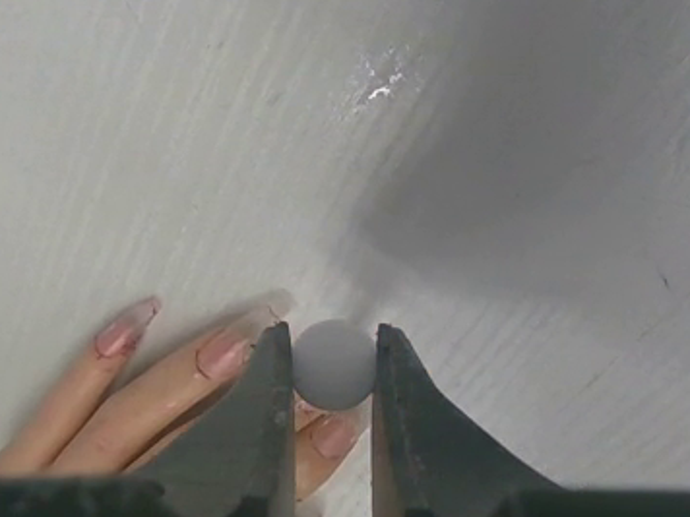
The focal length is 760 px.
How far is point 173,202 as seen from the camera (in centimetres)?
17.4

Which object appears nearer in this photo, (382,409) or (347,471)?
(382,409)

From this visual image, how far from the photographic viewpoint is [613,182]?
5.46 inches

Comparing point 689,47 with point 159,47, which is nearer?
point 689,47

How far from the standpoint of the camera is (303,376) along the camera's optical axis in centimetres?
12.9

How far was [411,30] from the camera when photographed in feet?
0.453

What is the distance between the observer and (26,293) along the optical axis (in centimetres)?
20.4

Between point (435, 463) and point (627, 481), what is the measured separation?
0.103 m

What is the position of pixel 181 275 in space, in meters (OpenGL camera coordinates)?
(-0.040, -0.004, -0.183)

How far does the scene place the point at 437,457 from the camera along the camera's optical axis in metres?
0.084

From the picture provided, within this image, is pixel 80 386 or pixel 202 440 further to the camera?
pixel 80 386

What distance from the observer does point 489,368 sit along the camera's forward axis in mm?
166

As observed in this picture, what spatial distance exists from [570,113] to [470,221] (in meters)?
0.029

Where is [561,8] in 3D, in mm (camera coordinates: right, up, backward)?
(37, 43, -128)

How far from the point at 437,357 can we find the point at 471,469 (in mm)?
89

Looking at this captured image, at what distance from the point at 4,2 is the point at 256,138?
64 millimetres

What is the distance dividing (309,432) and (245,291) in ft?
0.122

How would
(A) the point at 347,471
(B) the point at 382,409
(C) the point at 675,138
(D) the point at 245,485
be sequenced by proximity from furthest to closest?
1. (A) the point at 347,471
2. (C) the point at 675,138
3. (B) the point at 382,409
4. (D) the point at 245,485

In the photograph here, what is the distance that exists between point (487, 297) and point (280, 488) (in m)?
0.089

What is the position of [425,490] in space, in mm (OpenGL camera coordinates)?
(8, -23, -74)

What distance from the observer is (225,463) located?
0.273 feet

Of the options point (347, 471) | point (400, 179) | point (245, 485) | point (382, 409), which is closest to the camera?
point (245, 485)

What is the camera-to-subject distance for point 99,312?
19.8 centimetres
